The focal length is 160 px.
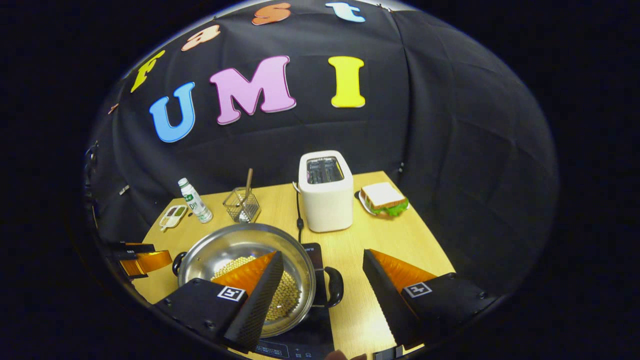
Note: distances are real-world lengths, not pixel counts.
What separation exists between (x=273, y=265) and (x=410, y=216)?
42.0 centimetres

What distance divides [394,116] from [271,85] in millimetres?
608

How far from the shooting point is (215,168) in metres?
0.683

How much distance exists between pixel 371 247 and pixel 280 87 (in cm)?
71.8

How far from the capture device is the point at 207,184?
2.350ft

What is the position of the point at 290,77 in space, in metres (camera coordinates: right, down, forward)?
(-0.127, -0.502, 0.519)

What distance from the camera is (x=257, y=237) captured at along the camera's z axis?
28.7cm

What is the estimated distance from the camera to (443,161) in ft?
1.983

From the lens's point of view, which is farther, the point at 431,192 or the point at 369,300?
the point at 431,192

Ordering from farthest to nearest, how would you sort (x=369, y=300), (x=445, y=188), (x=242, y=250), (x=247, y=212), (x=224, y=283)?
1. (x=445, y=188)
2. (x=247, y=212)
3. (x=242, y=250)
4. (x=369, y=300)
5. (x=224, y=283)

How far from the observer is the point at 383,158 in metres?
0.824

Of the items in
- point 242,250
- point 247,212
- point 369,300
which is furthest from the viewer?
point 247,212

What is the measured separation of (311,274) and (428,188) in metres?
0.804

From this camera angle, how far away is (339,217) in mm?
378

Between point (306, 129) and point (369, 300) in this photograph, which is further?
point (306, 129)

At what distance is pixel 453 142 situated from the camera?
520 millimetres

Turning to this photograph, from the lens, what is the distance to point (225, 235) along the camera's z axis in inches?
10.92

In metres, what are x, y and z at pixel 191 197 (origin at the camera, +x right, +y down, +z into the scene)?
(-0.445, 0.051, 0.419)

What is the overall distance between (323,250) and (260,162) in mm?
550

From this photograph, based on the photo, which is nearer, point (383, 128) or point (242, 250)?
point (242, 250)

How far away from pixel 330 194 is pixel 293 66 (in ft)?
2.024

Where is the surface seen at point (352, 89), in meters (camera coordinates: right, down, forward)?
(0.139, -0.475, 0.587)

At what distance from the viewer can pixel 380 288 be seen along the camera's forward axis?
84mm
